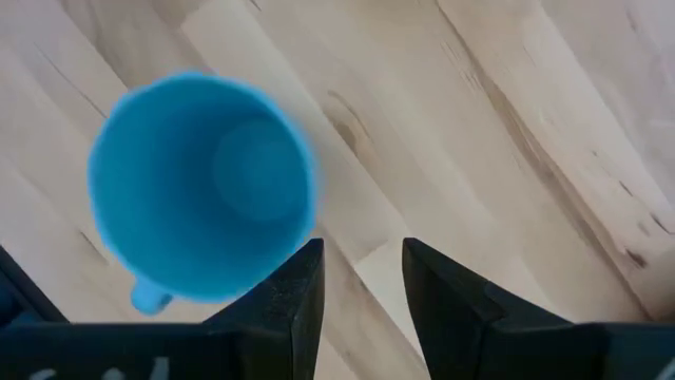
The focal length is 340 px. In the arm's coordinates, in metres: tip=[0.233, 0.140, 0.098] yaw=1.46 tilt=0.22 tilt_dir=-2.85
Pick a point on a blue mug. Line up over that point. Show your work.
Blue mug: pixel (200, 175)
Going straight down, the gripper lands at: (365, 192)
Gap right in the picture ≈ -0.098 m
Gap up in the picture ≈ 0.012 m
Picture right, in the arm's axes = (cos(yaw), sin(yaw)) = (cos(1.46), sin(1.46)) = (0.111, 0.994)
Picture up, in the arm's axes = (-sin(yaw), cos(yaw)) = (-0.994, 0.111)
Move = gap right × picture right + gap up × picture up = -0.098 × (0.111, 0.994) + 0.012 × (-0.994, 0.111) = (-0.023, -0.096) m
Target = tip + move = (0.233, 0.140) + (-0.023, -0.096) = (0.210, 0.044) m
Length of the move = √((-0.023)² + (-0.096)²) = 0.099 m
Lined up before moving (within 0.02 m)? 0.099 ≥ 0.02, so no
